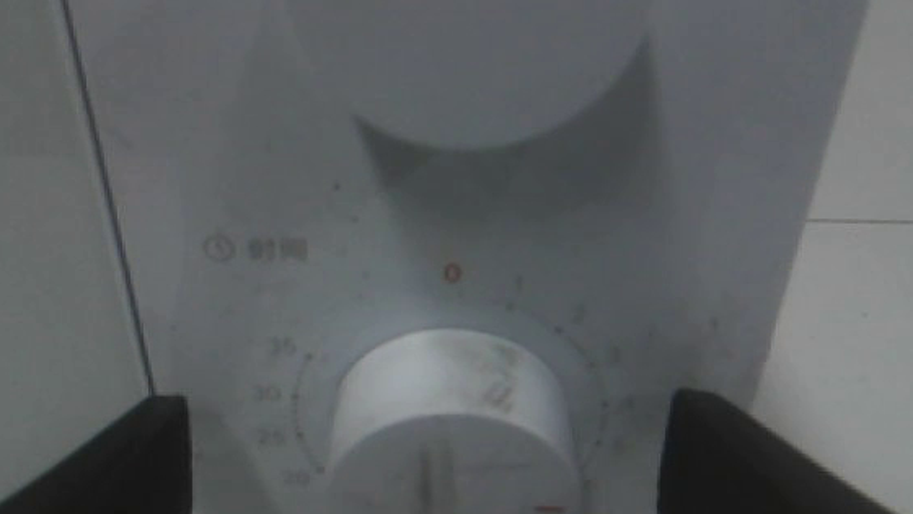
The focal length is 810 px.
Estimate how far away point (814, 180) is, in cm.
10.7
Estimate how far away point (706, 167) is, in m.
0.105
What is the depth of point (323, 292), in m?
0.117
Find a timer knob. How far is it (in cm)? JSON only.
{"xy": [452, 460], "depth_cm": 11.2}
